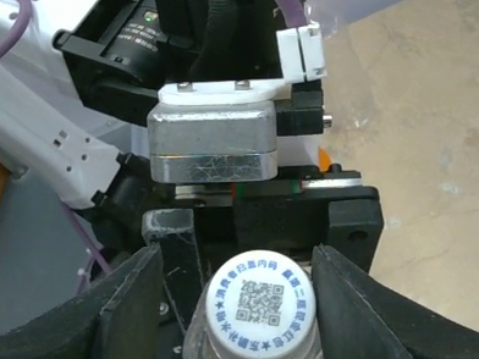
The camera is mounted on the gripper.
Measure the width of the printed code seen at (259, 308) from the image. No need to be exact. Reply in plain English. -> Looks like 11mm.
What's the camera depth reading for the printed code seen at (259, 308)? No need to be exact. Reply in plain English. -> 136mm.
